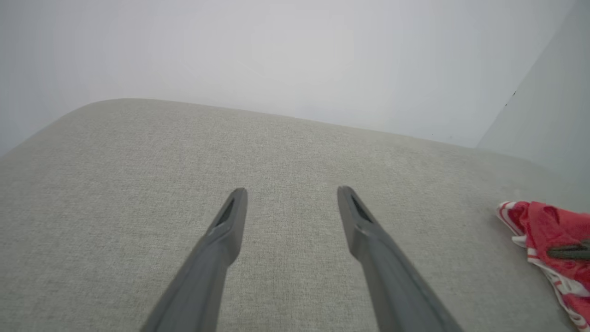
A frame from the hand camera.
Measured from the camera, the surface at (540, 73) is 0.622 metres away.
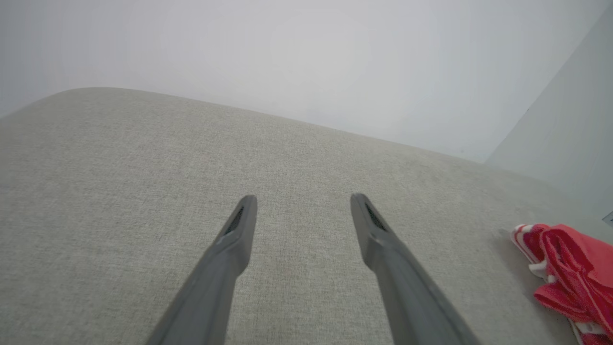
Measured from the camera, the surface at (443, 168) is 0.399 metres away.
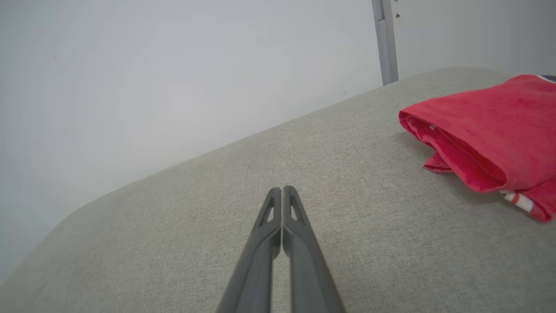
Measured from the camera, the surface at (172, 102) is 0.563 metres away.
